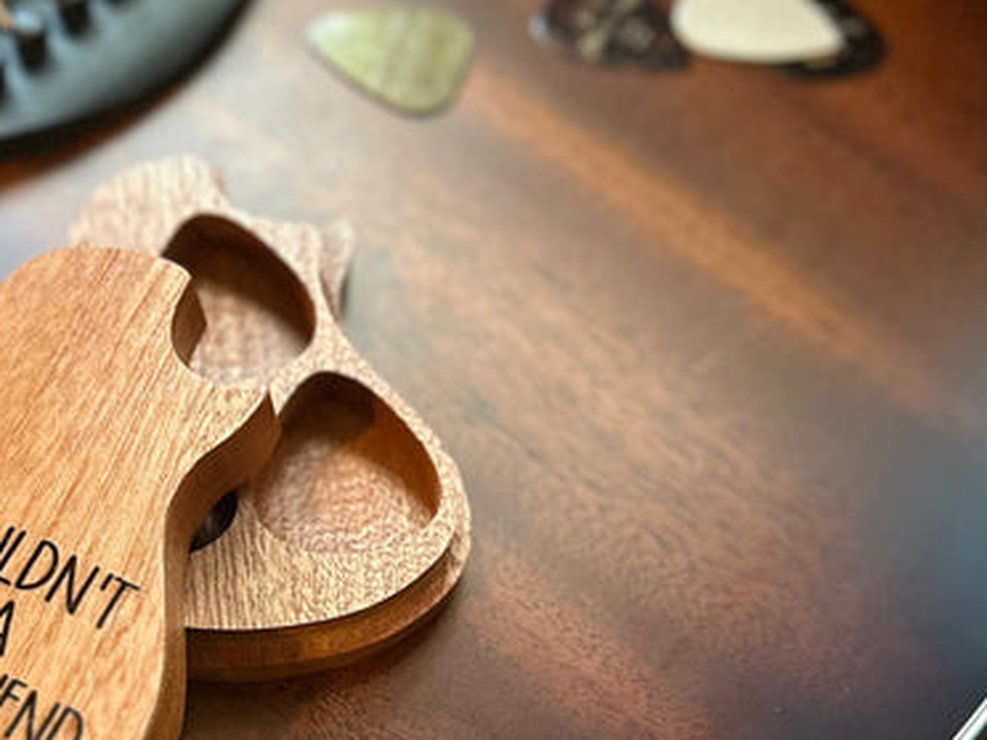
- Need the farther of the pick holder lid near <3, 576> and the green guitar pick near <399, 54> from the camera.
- The green guitar pick
